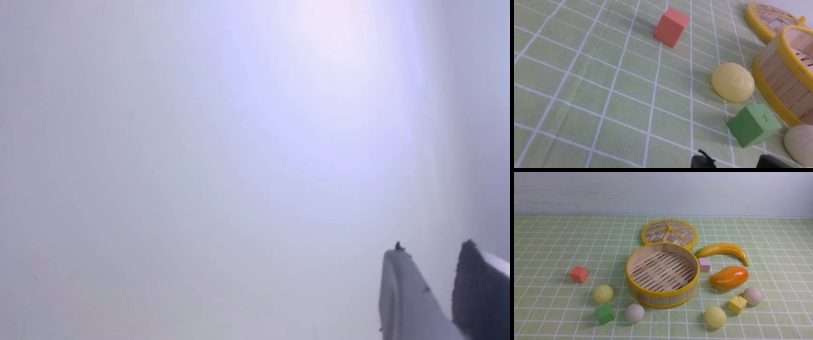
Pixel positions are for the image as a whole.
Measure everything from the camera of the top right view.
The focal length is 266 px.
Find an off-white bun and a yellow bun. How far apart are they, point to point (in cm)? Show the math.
Off-white bun: pixel (800, 145), depth: about 30.7 cm
Yellow bun: pixel (732, 82), depth: about 32.9 cm
Gap in the image plane: about 10.1 cm
Depth gap = 32.9 - 30.7 = 2.2 cm
Total distance = sqrt(gap in the image plane^2 + depth gap^2) = sqrt(10.1^2 + 2.2^2) = 10.3 cm
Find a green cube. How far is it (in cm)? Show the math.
Pixel: (753, 125)
Opposite edges: (735, 137), (771, 112)
Span in the image = sqrt((771 - 735)^2 + (137 - 112)^2) = 44 px
True span: about 4.8 cm
Distance from the camera = focal length * true span / span in the image = 266 * 4.8 / 44 = 29.0 cm
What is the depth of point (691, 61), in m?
0.379
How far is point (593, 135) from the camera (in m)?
0.234
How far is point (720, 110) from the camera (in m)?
0.328
